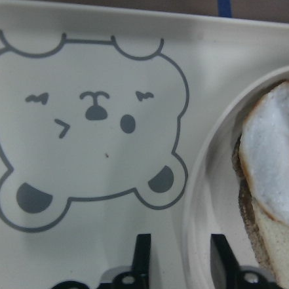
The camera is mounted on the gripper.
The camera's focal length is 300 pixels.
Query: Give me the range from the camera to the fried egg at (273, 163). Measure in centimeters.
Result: 17.6 cm
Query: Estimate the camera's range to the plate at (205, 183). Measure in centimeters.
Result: 18.6 cm
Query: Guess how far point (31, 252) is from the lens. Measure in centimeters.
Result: 15.6 cm
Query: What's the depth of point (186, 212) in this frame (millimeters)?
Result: 172 mm
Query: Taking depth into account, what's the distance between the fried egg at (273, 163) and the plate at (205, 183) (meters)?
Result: 0.042 m
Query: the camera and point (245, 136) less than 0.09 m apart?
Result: no
